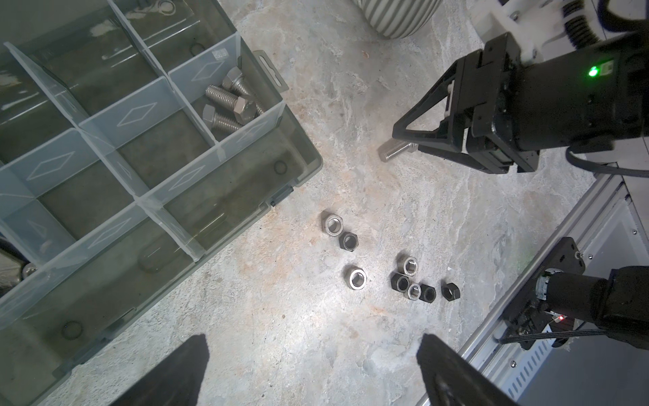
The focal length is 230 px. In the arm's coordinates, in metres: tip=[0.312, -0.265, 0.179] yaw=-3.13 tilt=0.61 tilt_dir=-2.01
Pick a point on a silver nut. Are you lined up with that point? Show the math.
Silver nut: at (332, 224)
Going straight down, the gripper lands at: (266, 275)
Offset right in the image ≈ 0.080 m
Offset up in the image ≈ 0.053 m
Image right, in the arm's axes = (cos(yaw), sin(yaw)) = (cos(-3.13), sin(-3.13)) = (-1.000, -0.012)
Image up, in the arm's axes = (-sin(yaw), cos(yaw)) = (0.012, -1.000)
Move = offset right × image right + offset up × image up = 0.080 × (-1.000, -0.012) + 0.053 × (0.012, -1.000) = (-0.079, -0.054) m
Target = tip + move = (0.312, -0.265) + (-0.079, -0.054) = (0.233, -0.319) m
Distance to move = √((-0.079)² + (-0.054)²) = 0.096 m
Lined up (within 0.02 m)? 0.096 ≥ 0.02, so no
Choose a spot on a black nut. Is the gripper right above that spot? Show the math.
Black nut: at (449, 288)
Going straight down, the gripper lands at: (266, 275)
Offset right in the image ≈ 0.255 m
Offset up in the image ≈ -0.029 m
Image right, in the arm's axes = (cos(yaw), sin(yaw)) = (cos(-3.13), sin(-3.13)) = (-1.000, -0.012)
Image up, in the arm's axes = (-sin(yaw), cos(yaw)) = (0.012, -1.000)
Move = offset right × image right + offset up × image up = 0.255 × (-1.000, -0.012) + (-0.029) × (0.012, -1.000) = (-0.255, 0.026) m
Target = tip + move = (0.312, -0.265) + (-0.255, 0.026) = (0.057, -0.239) m
Distance to move = √((-0.255)² + 0.026²) = 0.256 m
Lined up (within 0.02 m)? 0.256 ≥ 0.02, so no
